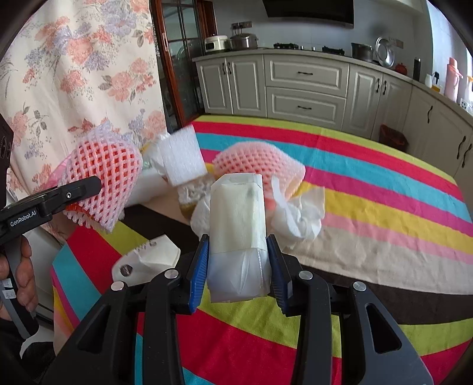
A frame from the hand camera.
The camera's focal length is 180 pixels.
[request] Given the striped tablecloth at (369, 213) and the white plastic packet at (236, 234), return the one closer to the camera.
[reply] the white plastic packet
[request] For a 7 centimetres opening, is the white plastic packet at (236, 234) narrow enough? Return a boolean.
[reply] true
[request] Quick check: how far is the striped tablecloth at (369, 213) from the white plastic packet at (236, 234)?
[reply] ~0.215 metres
